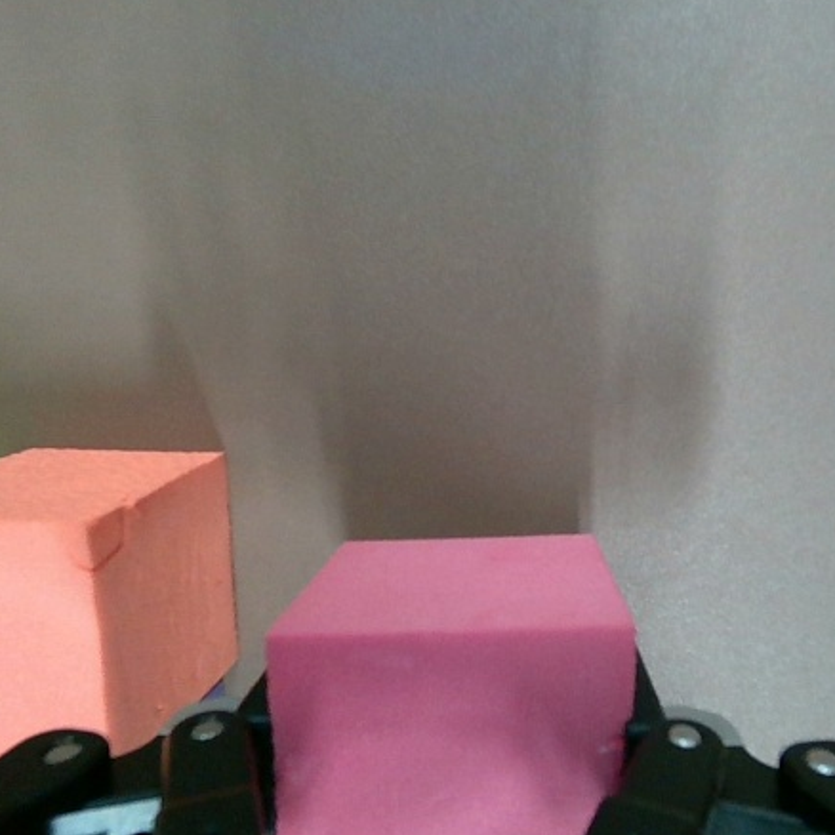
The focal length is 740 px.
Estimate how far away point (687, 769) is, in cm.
10.6
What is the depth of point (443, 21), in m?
0.18
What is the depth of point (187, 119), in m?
0.19
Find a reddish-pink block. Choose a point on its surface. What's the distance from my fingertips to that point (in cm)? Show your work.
Where the fingertips would meet: at (464, 687), depth ≈ 16.4 cm
Reddish-pink block: at (448, 677), depth ≈ 11.5 cm
Forward = object depth - fingertip depth = 11.5 - 16.4 = -4.9 cm
Right of the fingertips ≈ 0.1 cm
Down from the fingertips ≈ -2.0 cm
Straight-line distance = sqrt(forward^2 + right^2 + down^2) = sqrt((-4.9)^2 + 0.1^2 + (-2.0)^2) = 5.3 cm
